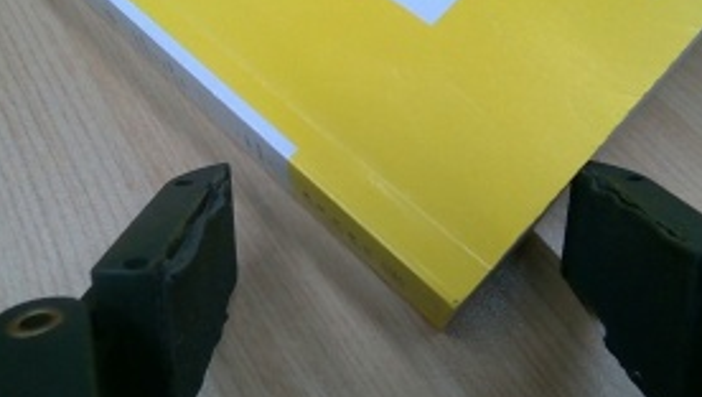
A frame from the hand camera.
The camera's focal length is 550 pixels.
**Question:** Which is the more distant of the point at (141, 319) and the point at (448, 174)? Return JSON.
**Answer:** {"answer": "point at (448, 174)"}

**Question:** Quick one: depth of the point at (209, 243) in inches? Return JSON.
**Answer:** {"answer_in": 3}

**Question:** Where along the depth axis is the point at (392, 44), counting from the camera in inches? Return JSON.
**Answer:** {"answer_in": 4}

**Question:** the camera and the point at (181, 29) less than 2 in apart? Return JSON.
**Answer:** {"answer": false}

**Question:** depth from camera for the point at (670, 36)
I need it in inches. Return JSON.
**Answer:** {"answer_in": 4}

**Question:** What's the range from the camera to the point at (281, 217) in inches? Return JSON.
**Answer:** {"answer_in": 4}

